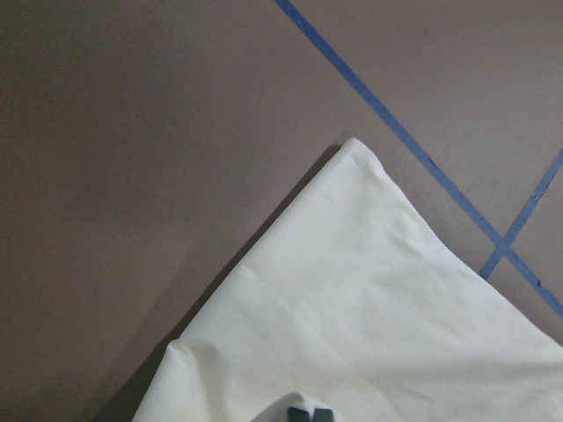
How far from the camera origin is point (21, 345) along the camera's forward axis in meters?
0.245

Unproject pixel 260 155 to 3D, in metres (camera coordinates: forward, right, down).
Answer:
(0.303, -0.016, -0.043)

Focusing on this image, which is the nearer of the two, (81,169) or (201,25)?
(81,169)

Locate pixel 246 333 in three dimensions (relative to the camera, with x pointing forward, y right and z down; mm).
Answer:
(277, -24, 81)

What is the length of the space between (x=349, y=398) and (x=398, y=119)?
0.221 metres

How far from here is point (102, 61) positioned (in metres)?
0.281

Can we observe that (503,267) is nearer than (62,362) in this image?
No

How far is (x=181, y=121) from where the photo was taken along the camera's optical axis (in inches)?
11.43

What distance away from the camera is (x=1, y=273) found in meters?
0.248

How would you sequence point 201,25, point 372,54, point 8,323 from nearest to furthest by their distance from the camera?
point 8,323 < point 201,25 < point 372,54

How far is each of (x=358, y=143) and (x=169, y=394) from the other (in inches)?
8.85

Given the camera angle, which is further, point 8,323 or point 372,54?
point 372,54

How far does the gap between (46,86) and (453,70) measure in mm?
325

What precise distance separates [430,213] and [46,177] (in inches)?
11.18

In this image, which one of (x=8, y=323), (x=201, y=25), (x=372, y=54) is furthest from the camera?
(x=372, y=54)

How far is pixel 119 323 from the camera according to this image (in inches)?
10.29

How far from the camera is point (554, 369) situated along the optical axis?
34.8 centimetres

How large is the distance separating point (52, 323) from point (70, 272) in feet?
0.108

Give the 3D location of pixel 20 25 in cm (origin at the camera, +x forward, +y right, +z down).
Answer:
(27.0, -17.4, -12.5)

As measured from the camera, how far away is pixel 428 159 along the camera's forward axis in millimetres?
343

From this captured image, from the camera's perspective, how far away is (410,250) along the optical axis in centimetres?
32.4

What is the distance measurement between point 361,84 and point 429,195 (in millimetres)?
107

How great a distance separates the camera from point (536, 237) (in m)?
0.365
